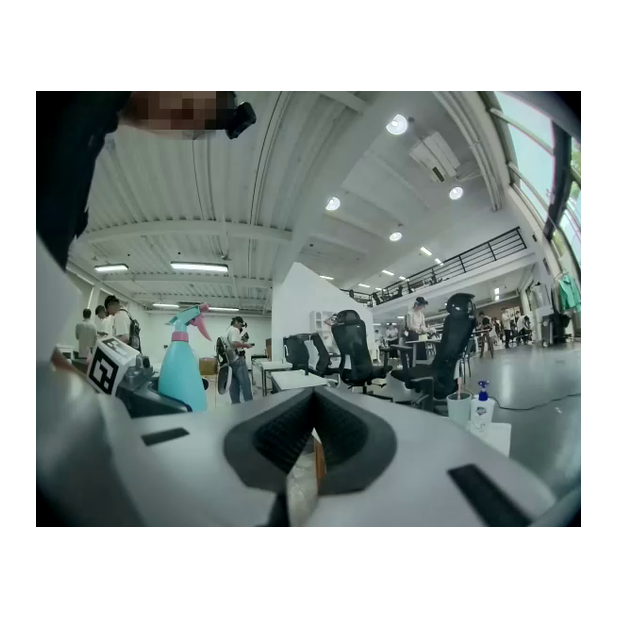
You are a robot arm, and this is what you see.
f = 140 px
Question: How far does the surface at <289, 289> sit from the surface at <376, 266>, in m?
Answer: About 5.02 m, straight-line.

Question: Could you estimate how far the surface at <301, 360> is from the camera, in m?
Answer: It's roughly 2.71 m from the lens.

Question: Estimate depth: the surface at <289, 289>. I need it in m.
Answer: That's 4.10 m.

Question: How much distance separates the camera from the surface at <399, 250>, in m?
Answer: The camera is 5.70 m from the surface at <399, 250>.

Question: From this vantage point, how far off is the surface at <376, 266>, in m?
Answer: The camera is 6.66 m from the surface at <376, 266>.

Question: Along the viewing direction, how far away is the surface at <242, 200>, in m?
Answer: The depth is 1.55 m.

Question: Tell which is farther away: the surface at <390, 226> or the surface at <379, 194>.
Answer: It's the surface at <390, 226>.

